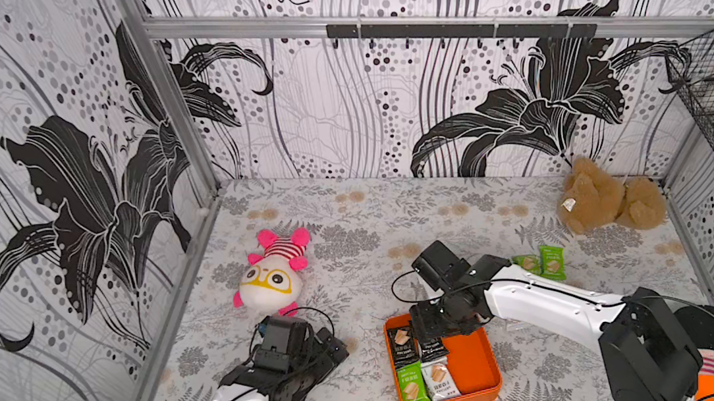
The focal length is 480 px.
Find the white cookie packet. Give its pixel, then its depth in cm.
(442, 385), 87.0 cm
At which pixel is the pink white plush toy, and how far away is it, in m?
(271, 280), 0.961 m
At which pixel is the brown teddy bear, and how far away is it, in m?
(593, 200), 1.069 m
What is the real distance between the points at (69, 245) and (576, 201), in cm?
96.7
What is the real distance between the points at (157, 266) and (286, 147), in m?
0.40
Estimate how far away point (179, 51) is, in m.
0.98
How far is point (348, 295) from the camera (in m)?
1.03
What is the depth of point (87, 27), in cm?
80.4
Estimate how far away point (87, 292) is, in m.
0.81
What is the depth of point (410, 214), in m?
1.17
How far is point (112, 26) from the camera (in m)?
0.87
